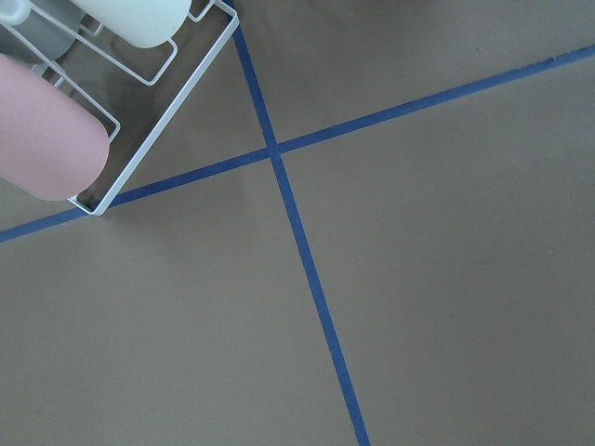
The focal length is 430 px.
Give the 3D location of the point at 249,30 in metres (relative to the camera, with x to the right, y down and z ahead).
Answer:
(-0.049, -0.198, 0.437)

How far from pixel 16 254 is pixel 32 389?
136 mm

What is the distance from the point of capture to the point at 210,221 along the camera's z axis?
427mm

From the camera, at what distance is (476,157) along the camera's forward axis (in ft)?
1.36

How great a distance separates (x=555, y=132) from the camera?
0.41 metres

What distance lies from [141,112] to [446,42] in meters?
0.31

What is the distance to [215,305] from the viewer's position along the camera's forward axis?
0.42 meters

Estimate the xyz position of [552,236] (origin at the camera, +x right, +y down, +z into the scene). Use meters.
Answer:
(0.239, 0.010, 0.406)

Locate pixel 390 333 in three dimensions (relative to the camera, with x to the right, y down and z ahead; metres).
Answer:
(0.087, 0.102, 0.409)

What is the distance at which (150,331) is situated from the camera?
42.3 centimetres

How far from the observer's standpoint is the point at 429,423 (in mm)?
401

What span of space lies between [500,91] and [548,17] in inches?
3.50

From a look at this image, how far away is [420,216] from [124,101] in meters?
0.32

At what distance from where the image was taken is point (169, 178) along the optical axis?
0.43 metres

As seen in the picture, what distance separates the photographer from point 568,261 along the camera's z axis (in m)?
0.40

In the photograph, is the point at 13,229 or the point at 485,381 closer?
the point at 485,381

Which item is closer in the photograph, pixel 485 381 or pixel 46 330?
pixel 485 381

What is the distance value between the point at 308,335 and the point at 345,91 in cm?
24.1

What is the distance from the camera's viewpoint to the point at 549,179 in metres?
0.41

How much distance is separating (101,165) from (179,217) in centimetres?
9.2
